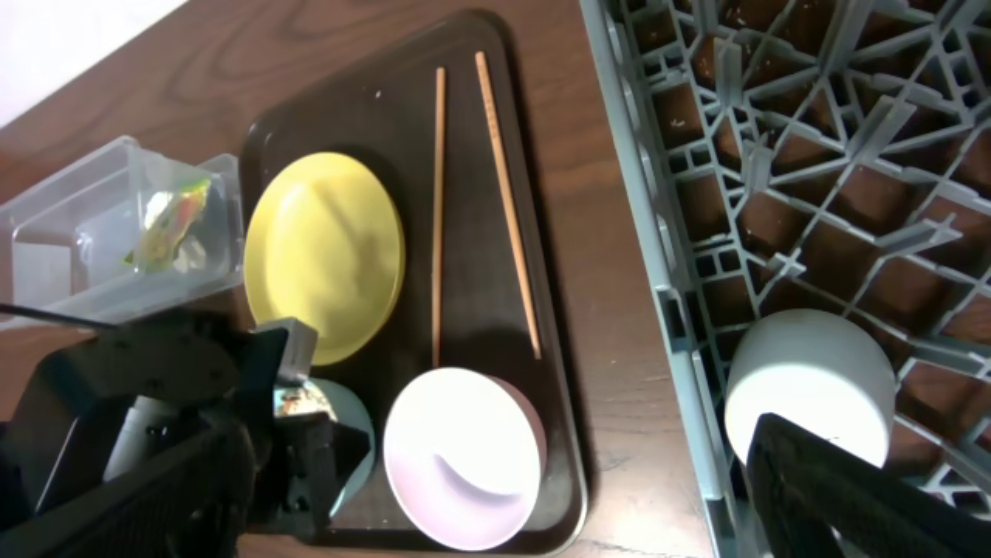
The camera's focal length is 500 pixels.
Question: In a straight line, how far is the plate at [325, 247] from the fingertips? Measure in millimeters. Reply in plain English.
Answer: From the end effector fingertips to the plate at [325, 247] it is 397 millimeters.

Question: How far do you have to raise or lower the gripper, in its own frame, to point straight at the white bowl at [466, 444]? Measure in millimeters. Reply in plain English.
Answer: In the end effector's frame, the vertical correction needed to align with the white bowl at [466, 444] is 203 millimeters down.

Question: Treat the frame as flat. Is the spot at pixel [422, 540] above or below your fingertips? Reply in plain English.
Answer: The spot at pixel [422, 540] appears below the fingertips in the frame.

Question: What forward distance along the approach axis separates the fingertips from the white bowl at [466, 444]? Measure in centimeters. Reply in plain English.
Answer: In the pointing direction, the distance still to close between the jaws and the white bowl at [466, 444] is 22.3 centimeters.

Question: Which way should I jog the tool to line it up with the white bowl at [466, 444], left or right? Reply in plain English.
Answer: With the gripper as reference, the white bowl at [466, 444] sits to the left.

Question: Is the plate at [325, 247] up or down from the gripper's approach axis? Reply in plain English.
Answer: In the gripper frame, the vertical direction toward the plate at [325, 247] is down.

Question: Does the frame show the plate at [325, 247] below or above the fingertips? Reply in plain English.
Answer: The plate at [325, 247] appears above the fingertips in the frame.

